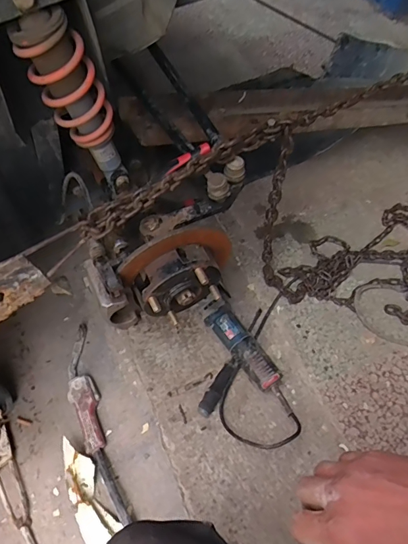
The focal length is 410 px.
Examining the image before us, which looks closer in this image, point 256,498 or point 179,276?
point 179,276

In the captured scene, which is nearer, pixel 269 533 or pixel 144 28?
pixel 144 28

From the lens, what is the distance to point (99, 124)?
0.588 metres

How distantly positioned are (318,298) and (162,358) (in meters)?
0.375

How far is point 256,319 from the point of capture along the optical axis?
2.943ft

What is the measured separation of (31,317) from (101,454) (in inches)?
14.40

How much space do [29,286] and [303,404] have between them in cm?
55.9

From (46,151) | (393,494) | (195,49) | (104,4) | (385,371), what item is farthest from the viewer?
(195,49)

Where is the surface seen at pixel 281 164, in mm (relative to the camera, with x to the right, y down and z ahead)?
(133, -185, 698)

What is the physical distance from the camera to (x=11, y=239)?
711 mm

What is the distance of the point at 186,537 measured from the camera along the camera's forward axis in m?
0.482

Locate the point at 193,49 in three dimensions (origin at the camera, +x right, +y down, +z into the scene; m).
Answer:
(-0.036, -0.791, 1.442)

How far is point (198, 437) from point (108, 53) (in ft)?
2.200

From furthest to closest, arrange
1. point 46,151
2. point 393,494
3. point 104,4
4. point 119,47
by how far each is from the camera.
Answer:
point 46,151 → point 119,47 → point 104,4 → point 393,494

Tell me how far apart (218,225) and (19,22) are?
0.643m

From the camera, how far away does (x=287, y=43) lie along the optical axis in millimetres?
1528

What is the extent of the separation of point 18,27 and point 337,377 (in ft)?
2.558

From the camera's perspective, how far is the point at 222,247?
63.4 cm

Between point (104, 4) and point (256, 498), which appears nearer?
point (104, 4)

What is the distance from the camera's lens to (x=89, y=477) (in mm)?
744

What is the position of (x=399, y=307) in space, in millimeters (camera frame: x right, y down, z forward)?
(437, 80, 910)

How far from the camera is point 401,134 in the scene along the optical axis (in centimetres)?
115.4

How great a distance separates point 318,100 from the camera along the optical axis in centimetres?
104.2
